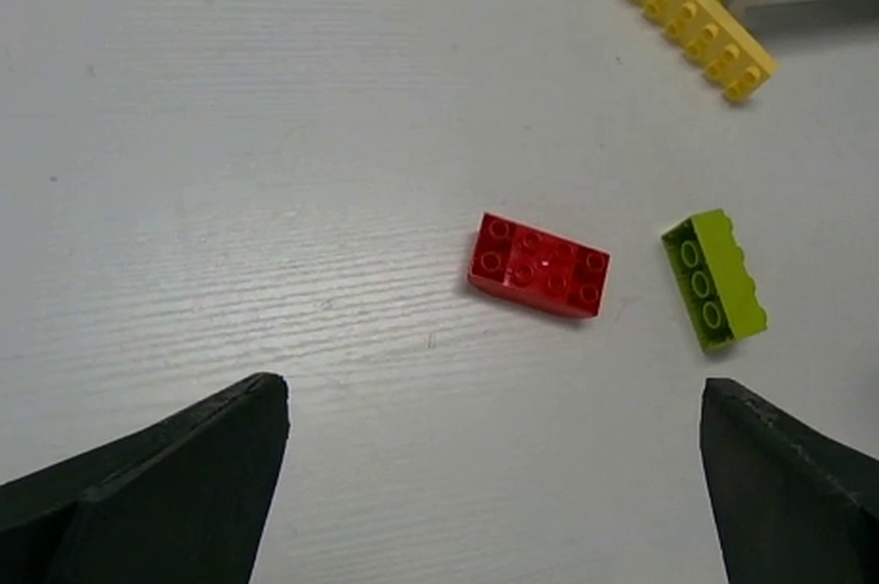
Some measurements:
Measure the width of the red lego seen at (534, 268) from the image. Measure in centimetres. Number only.

3.4

How long is the red lego seen at (534, 268) in reality? Measure in centimetres. Number only.

6.3

Need to know how long the lime green lego seen at (704, 252) is before moving on. Measure in centimetres. Number only.

6.2

What's the z-distance of the lime green lego seen at (704, 252) from the camera? Measure in centimetres. Number only.

36.6

Between the red lego seen at (534, 268) and the lime green lego seen at (704, 252), what's the distance? Measure in centimetres. Number only.

8.7

